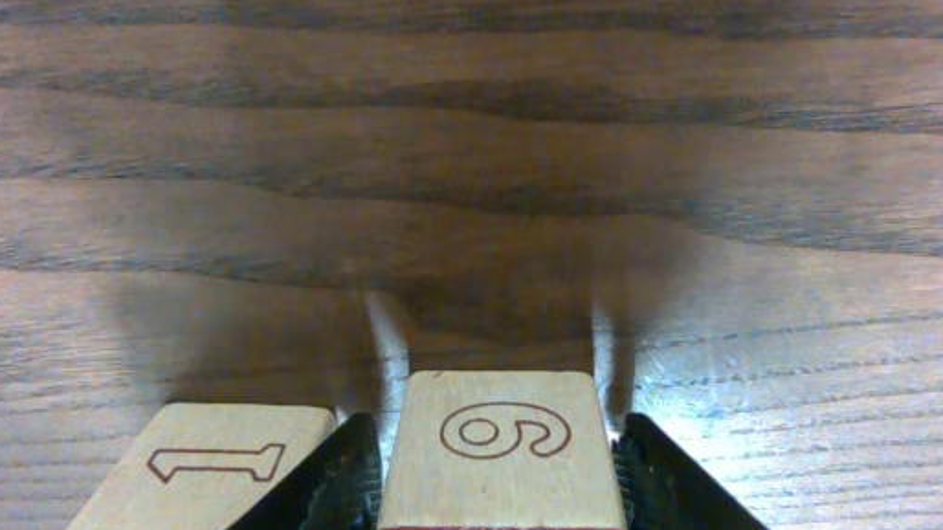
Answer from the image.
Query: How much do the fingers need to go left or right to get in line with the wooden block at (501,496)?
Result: right: 0.2 cm
